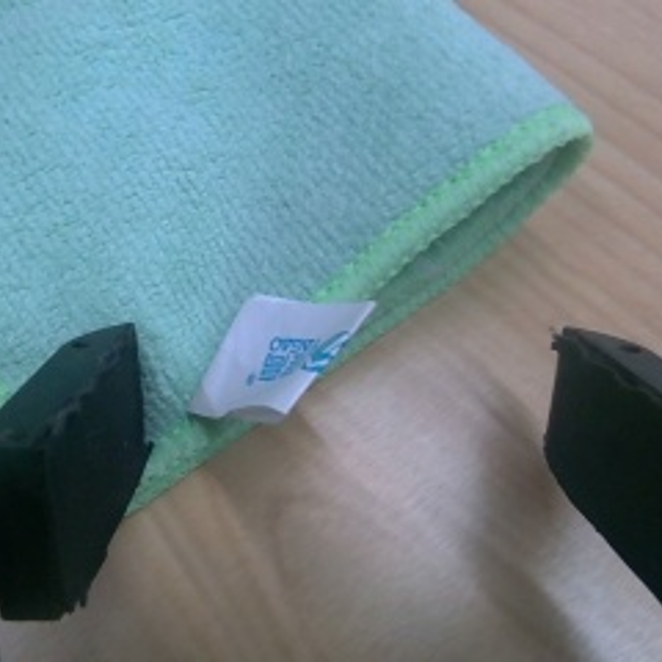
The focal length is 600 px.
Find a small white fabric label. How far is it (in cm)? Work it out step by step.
Position in the image: (288, 337)
Edges: (234, 322), (311, 380)
Apparent size = sqrt((311 - 234)^2 + (380 - 322)^2) = 96 px
Real size ≈ 1.5 cm
Depth = focal length * real size / apparent size = 600 * 1.5 / 96 = 9.4 cm
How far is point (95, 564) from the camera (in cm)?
7.1
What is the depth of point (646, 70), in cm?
14.8
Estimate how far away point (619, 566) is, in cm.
9.9
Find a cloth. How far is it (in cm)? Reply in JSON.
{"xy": [122, 161], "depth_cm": 11.8}
